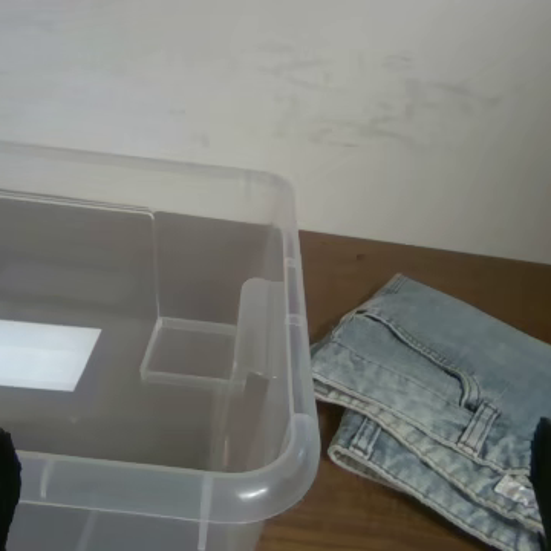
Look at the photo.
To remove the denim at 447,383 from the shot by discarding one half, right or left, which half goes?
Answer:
right
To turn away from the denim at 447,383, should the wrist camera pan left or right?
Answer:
left
